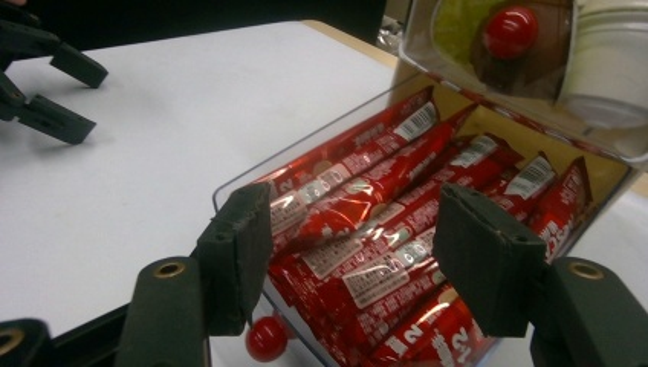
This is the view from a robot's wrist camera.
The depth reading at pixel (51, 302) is 16.9cm.
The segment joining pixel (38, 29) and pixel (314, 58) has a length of 27.3cm.
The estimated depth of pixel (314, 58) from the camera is 42.5cm.
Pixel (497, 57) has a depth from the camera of 12.6cm.
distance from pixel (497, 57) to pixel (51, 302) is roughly 23.7cm
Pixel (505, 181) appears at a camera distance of 17.6cm.
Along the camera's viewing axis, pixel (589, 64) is 12.6cm out.
